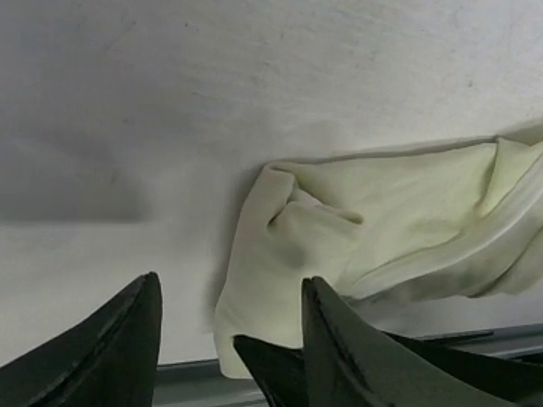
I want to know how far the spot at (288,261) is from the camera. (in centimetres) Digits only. 16.8
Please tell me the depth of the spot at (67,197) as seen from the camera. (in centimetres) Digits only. 14.5
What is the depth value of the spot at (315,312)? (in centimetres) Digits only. 12.0
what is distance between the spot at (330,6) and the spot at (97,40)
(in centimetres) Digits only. 5.2
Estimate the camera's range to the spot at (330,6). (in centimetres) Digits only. 13.3
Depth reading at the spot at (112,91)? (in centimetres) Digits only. 12.7
